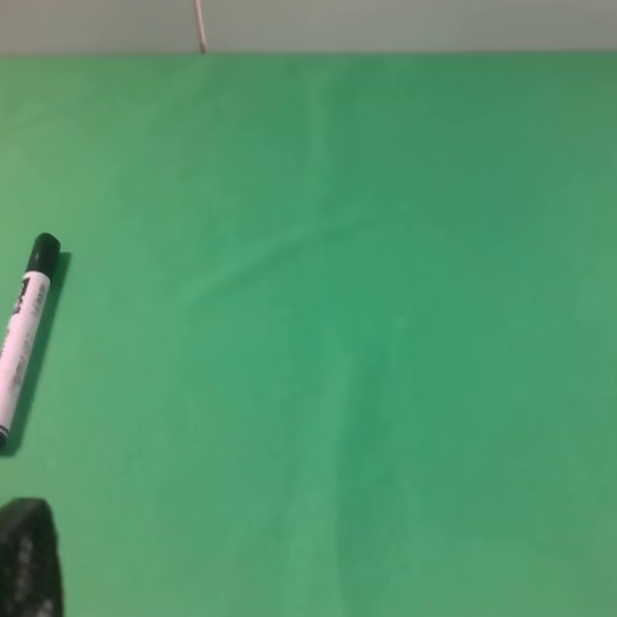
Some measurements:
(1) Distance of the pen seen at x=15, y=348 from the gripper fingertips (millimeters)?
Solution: 362 mm.
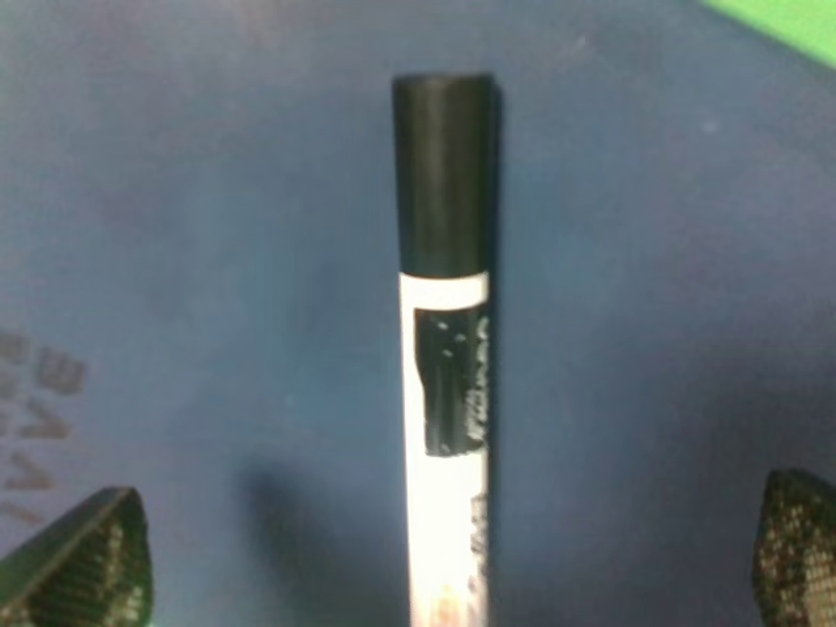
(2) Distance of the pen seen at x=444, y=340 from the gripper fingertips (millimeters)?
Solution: 30 mm.
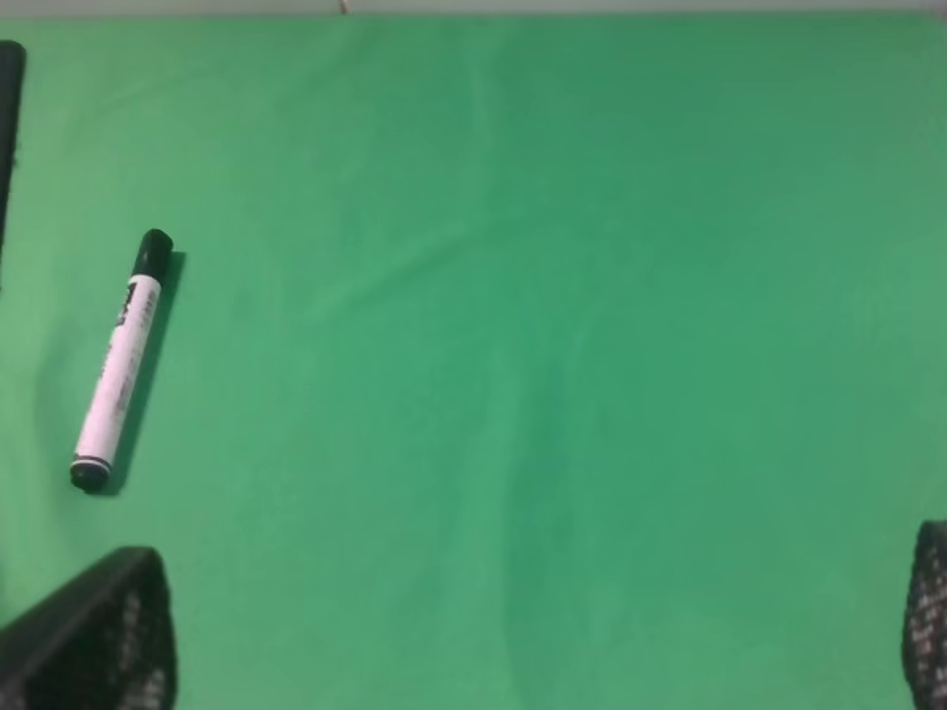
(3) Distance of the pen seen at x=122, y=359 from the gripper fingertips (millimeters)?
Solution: 365 mm.
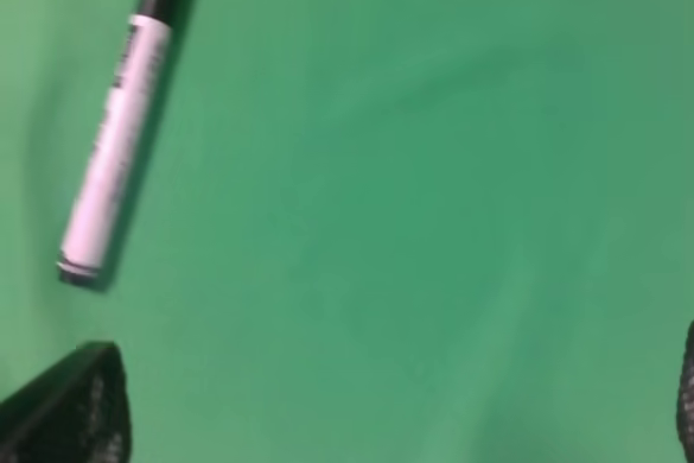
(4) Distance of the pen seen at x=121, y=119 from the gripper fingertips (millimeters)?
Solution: 218 mm.
